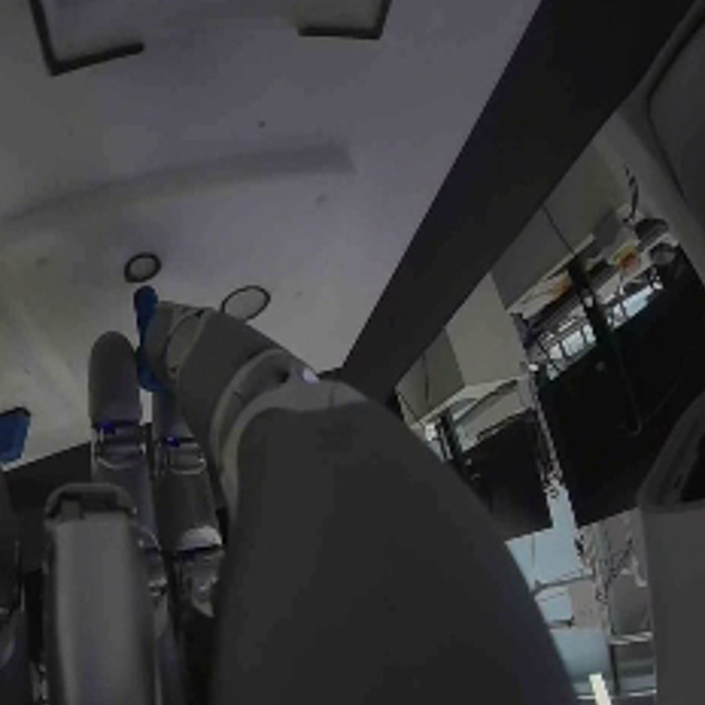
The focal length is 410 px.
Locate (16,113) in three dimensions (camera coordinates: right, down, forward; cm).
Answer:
(-7.3, -5.1, 7.2)

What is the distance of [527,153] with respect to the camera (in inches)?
6.91

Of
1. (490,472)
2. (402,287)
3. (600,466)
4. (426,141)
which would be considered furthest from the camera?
(490,472)

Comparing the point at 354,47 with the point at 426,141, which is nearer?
the point at 354,47

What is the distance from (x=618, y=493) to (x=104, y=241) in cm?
113.1

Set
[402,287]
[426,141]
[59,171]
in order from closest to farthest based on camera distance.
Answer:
1. [59,171]
2. [426,141]
3. [402,287]

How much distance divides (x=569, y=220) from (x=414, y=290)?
834 mm

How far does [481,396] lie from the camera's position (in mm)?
1600

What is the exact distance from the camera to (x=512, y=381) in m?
1.539

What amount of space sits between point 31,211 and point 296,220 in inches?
3.39

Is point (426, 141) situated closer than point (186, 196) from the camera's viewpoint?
No

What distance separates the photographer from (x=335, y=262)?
0.598 ft

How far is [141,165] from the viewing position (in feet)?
0.339

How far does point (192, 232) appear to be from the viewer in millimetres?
125

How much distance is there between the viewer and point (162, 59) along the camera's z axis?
8.4 centimetres

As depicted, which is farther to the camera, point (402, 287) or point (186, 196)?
point (402, 287)

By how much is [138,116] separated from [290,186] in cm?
5.1

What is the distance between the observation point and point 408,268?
0.219 meters

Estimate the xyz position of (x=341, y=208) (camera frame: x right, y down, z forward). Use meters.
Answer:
(-0.003, -0.043, 0.154)

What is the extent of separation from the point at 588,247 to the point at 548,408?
0.379 meters

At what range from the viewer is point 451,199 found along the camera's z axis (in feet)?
0.598

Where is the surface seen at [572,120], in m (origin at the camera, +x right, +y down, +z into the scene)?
(0.098, -0.085, 0.168)

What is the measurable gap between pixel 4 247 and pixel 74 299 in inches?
1.23
